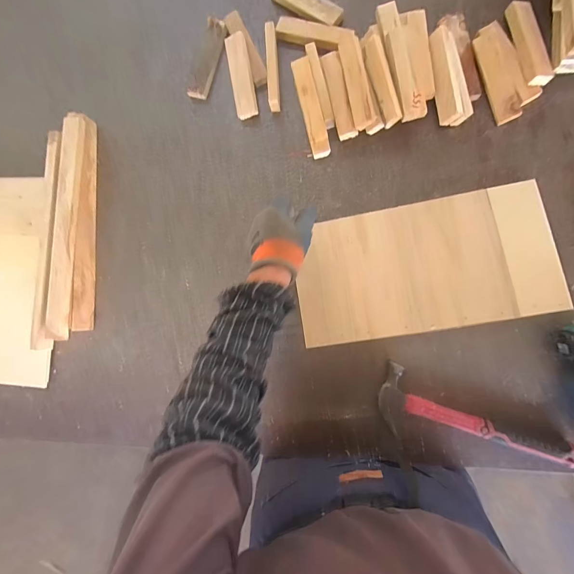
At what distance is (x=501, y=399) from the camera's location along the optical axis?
536 millimetres

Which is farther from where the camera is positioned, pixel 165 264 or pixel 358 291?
pixel 165 264

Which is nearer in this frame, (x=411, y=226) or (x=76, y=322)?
(x=411, y=226)

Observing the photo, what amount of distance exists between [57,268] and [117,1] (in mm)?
611

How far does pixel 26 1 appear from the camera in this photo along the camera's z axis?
0.728 meters

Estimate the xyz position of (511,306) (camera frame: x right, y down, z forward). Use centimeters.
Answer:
(37.6, 3.3, 51.1)

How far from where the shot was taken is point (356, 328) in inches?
21.64

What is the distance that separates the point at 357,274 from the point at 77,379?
0.624 meters

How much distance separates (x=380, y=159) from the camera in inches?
22.92

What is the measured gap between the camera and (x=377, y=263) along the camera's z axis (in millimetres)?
558

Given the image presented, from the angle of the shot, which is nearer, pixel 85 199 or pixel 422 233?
pixel 422 233

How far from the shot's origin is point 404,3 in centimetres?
59.5

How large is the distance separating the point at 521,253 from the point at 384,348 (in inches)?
11.06

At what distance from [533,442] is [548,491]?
1117 millimetres

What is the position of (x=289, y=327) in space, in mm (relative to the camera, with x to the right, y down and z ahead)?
(6, 77, 592)

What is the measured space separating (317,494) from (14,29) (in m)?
1.149

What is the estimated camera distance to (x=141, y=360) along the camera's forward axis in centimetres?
63.1

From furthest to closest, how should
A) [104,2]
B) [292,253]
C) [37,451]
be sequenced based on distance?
[37,451] → [104,2] → [292,253]

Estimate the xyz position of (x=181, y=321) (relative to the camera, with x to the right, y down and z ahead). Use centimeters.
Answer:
(-21.3, 7.0, 62.3)

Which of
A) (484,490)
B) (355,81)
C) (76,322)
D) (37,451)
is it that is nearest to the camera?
(355,81)

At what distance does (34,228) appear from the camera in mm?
669

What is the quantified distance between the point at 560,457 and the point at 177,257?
2.505 feet

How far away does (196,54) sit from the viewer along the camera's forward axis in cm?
64.4
